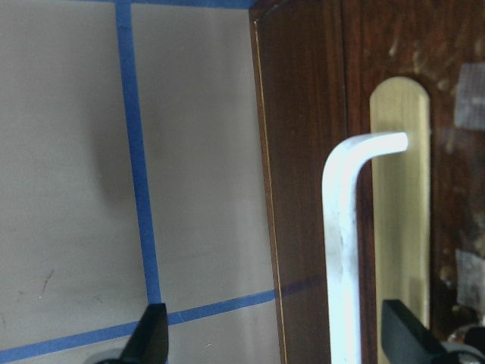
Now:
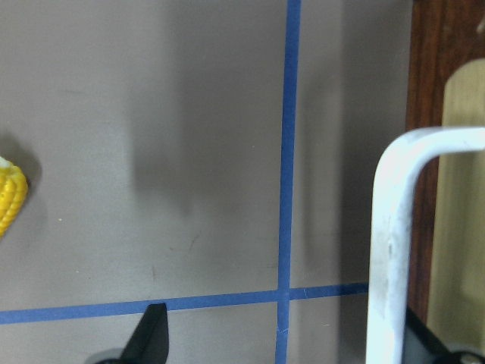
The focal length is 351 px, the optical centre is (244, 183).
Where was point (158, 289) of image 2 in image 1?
[11, 337]
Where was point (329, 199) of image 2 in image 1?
[192, 221]
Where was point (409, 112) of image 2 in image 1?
[260, 128]
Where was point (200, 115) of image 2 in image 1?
[34, 149]
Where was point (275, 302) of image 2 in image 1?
hidden
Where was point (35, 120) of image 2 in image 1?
out of view
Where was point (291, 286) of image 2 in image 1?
hidden
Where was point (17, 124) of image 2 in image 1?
out of view
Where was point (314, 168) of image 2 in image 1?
[171, 191]
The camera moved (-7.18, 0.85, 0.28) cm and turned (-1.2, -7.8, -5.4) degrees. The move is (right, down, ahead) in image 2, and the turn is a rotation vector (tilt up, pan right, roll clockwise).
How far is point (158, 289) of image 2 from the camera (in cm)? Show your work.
Same point in image 1: (11, 337)
Lens distortion: small
Corrected for the turn = (11, 337) rotated by (1.2, 7.8, 5.4) degrees = (64, 298)
Parallax in x = 64 - 158 = -94 px
Pixels from centre = 64 - 244 = -180 px
Depth = (focal length * move right - pixels from centre * move ahead) / parallax = (351 * (-7.18) - (-180) * 0.28) / (-94) = (-2520.18 - (-50.4)) / (-94) = -2469.78 / (-94) = 26.3 cm
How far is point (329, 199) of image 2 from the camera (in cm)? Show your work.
Same point in image 1: (192, 221)
Lens distortion: small
Corrected for the turn = (192, 221) rotated by (1.2, 7.8, 5.4) degrees = (237, 210)
Parallax in x = 237 - 329 = -92 px
Pixels from centre = 237 - 244 = -7 px
Depth = (focal length * move right - pixels from centre * move ahead) / parallax = (351 * (-7.18) - (-7) * 0.28) / (-92) = (-2520.18 - (-1.96)) / (-92) = -2518.22 / (-92) = 27.4 cm
